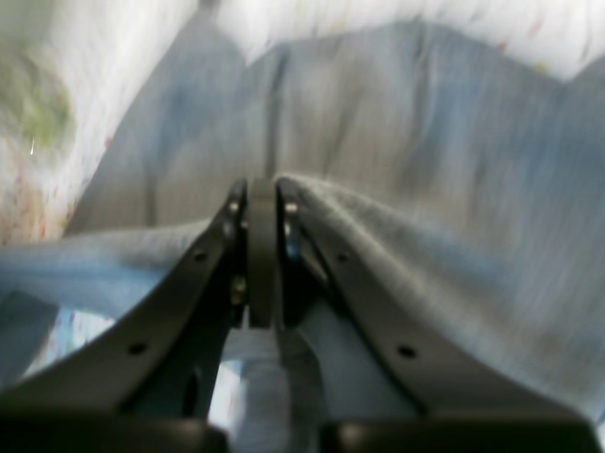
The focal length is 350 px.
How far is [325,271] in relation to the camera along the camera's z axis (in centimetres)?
8.2

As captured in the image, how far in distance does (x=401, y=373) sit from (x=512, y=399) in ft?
0.05

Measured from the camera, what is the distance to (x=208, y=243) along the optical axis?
0.284 ft

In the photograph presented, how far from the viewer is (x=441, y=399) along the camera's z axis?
0.165 feet

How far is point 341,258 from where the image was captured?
85mm

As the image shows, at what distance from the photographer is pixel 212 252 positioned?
0.08 m

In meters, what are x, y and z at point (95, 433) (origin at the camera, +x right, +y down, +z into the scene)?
(-0.023, 0.023, 0.036)

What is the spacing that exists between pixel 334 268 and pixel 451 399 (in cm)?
3.5

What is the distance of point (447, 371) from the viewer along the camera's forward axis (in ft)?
0.18

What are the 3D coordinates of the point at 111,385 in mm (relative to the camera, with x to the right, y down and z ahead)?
(-27, 23, 47)

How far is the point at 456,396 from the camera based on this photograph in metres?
0.05

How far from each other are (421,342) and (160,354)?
0.04 meters

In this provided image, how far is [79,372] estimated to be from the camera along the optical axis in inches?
1.93

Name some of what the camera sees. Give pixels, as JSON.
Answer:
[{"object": "shirt", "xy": [402, 156]}]
